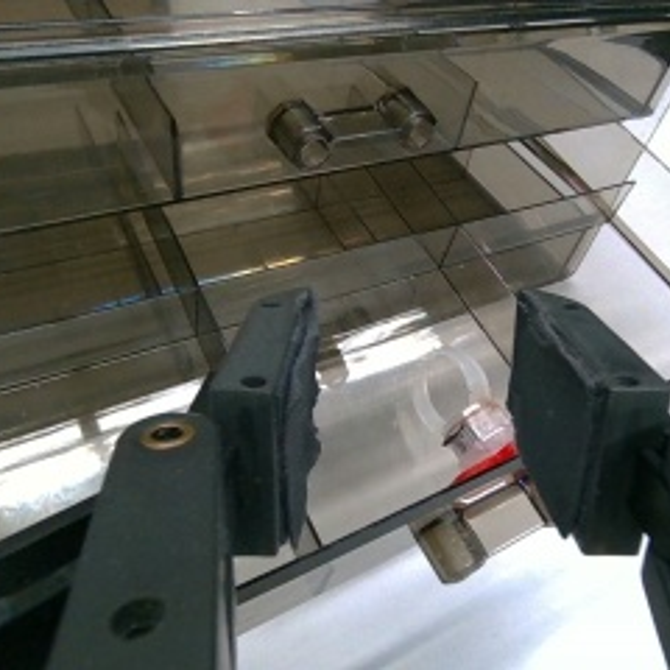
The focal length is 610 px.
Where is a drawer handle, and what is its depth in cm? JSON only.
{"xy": [453, 537], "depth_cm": 11.0}
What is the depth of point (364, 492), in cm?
16.4
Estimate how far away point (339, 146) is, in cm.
12.2
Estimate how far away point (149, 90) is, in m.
0.10
